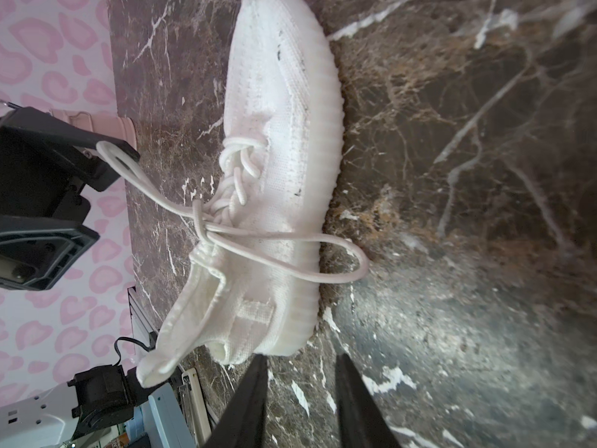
> Point 13,323 and point 368,270: which is further from the camera?
A: point 368,270 B: point 13,323
B
> What depth would a depth sensor at the camera report for point 520,211?
A: 4.3 cm B: 10.4 cm C: 6.7 cm D: 16.3 cm
B
> the depth at point 109,332?
A: 70.4 cm B: 132.6 cm C: 37.4 cm D: 19.8 cm
A
> Which is nearest the camera out of point 502,281 and point 220,71?
A: point 502,281 B: point 220,71
A
> Quick sanity check: point 233,187 more than 9 cm out from the camera?
A: Yes B: No
A
